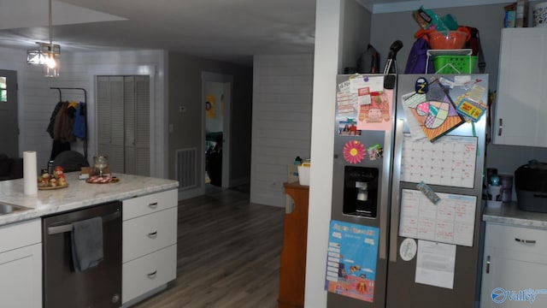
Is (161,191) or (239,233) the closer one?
(161,191)

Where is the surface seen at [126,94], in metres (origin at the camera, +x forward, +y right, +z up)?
(6.92, -2.28, 0.92)

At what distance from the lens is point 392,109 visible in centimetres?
269

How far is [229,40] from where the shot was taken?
17.9 ft

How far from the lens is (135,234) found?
3271 mm

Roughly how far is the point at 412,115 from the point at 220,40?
11.1ft

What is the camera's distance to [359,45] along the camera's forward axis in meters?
3.29

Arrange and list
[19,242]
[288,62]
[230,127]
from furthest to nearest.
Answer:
1. [230,127]
2. [288,62]
3. [19,242]

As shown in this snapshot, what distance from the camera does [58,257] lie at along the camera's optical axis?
2.71 m

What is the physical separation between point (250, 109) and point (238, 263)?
4.94 metres

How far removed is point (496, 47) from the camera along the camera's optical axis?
3156 millimetres

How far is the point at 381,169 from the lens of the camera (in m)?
2.73

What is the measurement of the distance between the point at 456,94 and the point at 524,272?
120 cm

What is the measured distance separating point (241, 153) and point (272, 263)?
14.6 ft

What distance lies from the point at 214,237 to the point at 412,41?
10.2 feet

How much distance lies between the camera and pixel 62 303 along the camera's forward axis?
9.07 feet

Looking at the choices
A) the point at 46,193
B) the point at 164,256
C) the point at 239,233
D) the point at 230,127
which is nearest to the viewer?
the point at 46,193

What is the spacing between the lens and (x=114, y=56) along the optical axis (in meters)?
7.00

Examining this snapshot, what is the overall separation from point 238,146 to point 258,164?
1698 mm

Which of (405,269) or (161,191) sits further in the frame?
(161,191)

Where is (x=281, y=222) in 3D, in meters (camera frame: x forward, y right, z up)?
(5.93, 0.11, -0.92)

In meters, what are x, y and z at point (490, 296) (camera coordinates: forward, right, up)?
(2.86, 1.39, -0.91)
